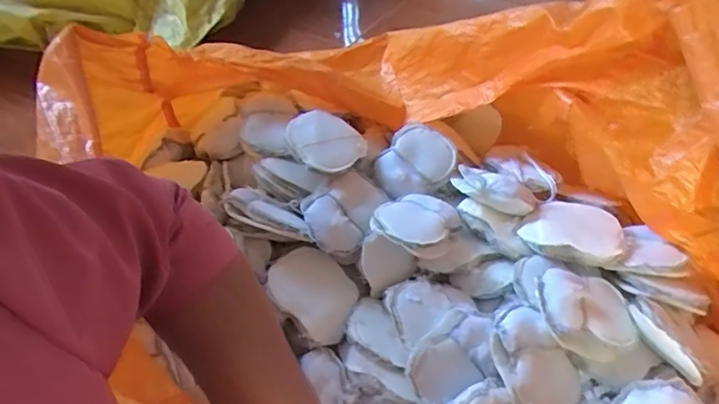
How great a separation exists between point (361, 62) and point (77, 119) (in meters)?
0.66

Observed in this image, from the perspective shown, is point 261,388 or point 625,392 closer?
point 261,388

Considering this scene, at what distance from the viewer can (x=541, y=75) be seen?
95.6cm

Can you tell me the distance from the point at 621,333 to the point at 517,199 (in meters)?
0.28

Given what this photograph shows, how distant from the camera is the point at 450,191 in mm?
1068

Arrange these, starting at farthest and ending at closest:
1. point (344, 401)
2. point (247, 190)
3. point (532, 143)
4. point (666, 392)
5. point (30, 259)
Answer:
point (532, 143) → point (247, 190) → point (344, 401) → point (666, 392) → point (30, 259)

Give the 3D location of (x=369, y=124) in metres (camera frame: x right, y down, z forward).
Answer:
(0.024, -0.177, 1.173)

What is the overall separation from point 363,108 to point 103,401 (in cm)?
96.2

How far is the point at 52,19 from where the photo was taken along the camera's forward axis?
1325 mm

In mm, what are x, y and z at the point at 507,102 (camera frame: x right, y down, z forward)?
(300, -202, 1036)

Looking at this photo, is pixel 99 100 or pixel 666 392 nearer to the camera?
pixel 666 392

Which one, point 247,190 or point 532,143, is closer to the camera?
point 247,190

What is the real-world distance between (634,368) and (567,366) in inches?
3.99

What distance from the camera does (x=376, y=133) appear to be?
1130mm

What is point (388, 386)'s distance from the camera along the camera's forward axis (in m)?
0.85

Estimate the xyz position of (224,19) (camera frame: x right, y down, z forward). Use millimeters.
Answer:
(-422, -571, 1600)

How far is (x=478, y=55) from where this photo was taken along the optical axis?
3.342 ft

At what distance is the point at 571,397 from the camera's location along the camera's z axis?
0.83 m

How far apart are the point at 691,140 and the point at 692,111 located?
1.83 inches

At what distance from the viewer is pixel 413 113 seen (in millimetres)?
1150

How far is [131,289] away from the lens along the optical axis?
30.1 cm

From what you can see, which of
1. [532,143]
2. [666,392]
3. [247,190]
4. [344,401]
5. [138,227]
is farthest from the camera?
[532,143]

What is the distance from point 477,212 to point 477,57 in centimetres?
31.1
